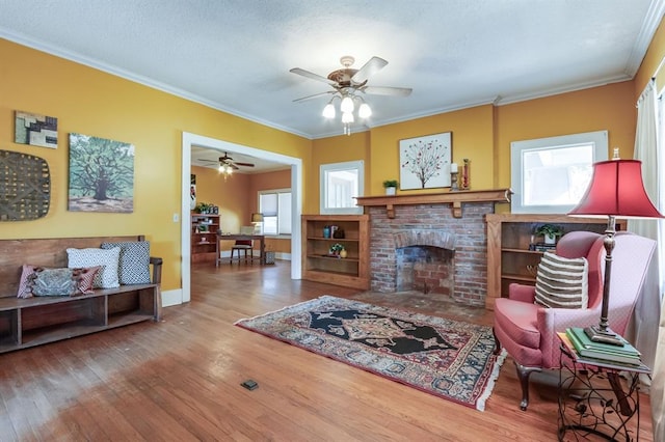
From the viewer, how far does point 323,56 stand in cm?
323

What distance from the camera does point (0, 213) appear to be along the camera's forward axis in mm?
2816

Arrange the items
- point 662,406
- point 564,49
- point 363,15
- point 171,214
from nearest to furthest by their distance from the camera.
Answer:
point 662,406, point 363,15, point 564,49, point 171,214

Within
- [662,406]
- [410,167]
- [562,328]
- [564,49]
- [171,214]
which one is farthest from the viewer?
[410,167]

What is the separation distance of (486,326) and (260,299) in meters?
2.92

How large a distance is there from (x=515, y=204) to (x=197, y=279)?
5539mm

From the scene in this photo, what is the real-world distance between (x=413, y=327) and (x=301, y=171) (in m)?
3.89

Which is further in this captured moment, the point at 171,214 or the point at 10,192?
the point at 171,214

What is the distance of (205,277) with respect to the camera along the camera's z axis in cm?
618

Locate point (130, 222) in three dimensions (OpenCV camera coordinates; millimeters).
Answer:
(-2446, 19, 3752)

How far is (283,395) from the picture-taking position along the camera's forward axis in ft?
6.68

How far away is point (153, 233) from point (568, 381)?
4.48 meters

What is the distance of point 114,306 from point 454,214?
177 inches

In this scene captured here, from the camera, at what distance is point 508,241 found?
14.0 ft

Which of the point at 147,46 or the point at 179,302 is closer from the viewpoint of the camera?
the point at 147,46

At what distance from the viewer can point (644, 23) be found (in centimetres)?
266

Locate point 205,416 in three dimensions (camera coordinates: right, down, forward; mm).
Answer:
(-743, 1144, 1811)

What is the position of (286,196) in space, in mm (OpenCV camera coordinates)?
(-1404, -741, 9414)

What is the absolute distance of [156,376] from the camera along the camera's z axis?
7.44 feet

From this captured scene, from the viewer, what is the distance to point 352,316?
3.65 meters

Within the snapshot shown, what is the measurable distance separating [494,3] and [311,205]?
14.9 feet

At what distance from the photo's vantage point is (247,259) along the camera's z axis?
352 inches

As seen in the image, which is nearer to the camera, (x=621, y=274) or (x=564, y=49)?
(x=621, y=274)
